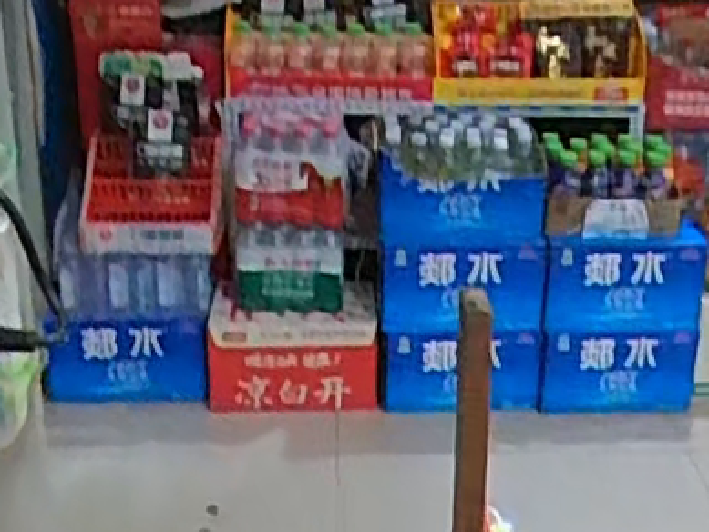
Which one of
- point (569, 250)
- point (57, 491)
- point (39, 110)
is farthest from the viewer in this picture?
point (39, 110)

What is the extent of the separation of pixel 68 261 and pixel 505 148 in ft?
3.581

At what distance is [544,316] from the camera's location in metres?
2.611

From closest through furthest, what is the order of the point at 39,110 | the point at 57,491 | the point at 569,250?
1. the point at 57,491
2. the point at 569,250
3. the point at 39,110

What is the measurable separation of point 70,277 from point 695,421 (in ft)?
5.099

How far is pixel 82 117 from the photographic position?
110.21 inches

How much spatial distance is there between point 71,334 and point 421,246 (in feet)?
2.989

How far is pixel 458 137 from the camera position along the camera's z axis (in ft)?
9.017

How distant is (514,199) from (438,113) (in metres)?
0.332

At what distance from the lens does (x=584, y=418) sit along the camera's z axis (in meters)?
2.690

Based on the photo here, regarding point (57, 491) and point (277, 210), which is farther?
point (277, 210)

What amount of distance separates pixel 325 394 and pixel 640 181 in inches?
36.79

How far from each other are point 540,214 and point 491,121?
0.267 m

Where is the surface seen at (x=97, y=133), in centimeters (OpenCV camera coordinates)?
(-65.1, -33.5, 284.3)

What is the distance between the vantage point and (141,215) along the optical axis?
2.709 m

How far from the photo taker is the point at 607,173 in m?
2.668

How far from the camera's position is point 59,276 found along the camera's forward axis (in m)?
2.719

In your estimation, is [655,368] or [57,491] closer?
[57,491]

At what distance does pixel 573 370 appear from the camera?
8.712 feet

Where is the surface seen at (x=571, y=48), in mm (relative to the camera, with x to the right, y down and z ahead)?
(566, -569, 2871)

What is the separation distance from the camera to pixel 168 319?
2701 mm

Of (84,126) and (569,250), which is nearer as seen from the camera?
(569,250)

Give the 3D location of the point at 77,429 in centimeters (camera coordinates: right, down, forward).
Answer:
(-65.8, 38.8, 267.6)
